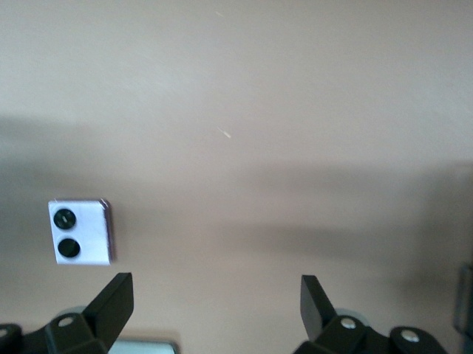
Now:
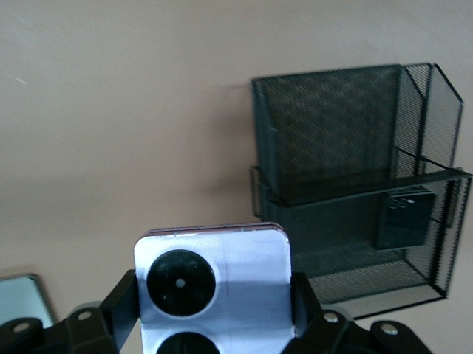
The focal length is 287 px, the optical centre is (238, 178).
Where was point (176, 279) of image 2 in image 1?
moved
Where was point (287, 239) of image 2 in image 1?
moved
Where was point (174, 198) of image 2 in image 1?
[356, 287]
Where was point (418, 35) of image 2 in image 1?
out of view
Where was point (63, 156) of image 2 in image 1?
[244, 218]
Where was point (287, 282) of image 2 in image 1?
on the gripper
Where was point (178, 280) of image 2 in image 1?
moved
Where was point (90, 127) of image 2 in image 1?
[283, 190]
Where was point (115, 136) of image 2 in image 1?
[307, 205]
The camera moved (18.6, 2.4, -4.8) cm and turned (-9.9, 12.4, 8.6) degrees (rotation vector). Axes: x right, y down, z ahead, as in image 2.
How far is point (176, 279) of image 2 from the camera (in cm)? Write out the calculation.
In image 1: it moved, so can't triangulate
Estimated depth ~ 13.7 cm
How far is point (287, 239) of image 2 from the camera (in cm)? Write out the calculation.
In image 1: it moved, so can't triangulate
Estimated depth ~ 13.9 cm
